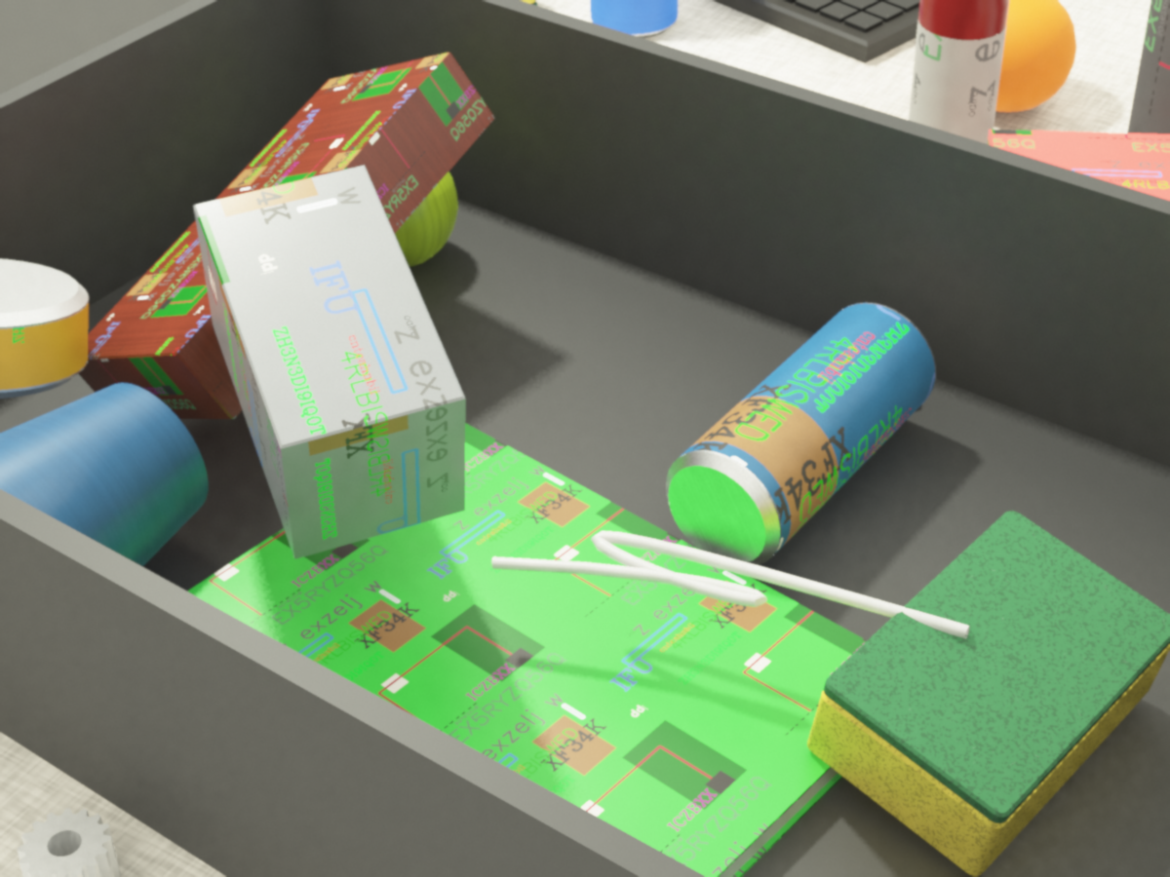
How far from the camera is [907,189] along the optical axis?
32.40 inches

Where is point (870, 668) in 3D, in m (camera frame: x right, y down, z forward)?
(0.096, 0.078, 0.648)

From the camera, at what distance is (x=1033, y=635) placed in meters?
0.664

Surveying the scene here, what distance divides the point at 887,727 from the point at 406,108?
350mm

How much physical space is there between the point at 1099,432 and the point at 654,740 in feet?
0.889

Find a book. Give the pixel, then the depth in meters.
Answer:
(568, 659), 0.709 meters

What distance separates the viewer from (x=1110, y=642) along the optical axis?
0.665 m

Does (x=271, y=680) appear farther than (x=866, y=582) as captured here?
No

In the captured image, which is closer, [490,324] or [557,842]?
[557,842]

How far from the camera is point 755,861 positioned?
648 millimetres

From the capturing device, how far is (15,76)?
1251 mm

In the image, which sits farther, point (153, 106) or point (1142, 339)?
point (153, 106)

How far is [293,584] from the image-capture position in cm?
74.4

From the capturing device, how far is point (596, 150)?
922 millimetres

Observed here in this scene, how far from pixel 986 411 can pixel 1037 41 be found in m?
0.276

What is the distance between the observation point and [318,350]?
66.4cm

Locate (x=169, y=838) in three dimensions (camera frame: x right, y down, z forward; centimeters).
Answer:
(-14.4, 13.8, 66.3)

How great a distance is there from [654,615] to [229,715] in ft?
0.637
